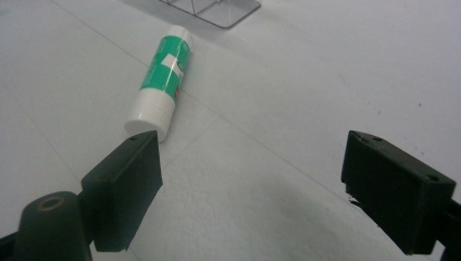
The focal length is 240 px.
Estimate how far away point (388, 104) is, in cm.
16.3
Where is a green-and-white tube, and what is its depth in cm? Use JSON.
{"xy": [152, 109], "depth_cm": 14.2}
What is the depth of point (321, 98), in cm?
17.0
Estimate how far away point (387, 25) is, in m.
0.213
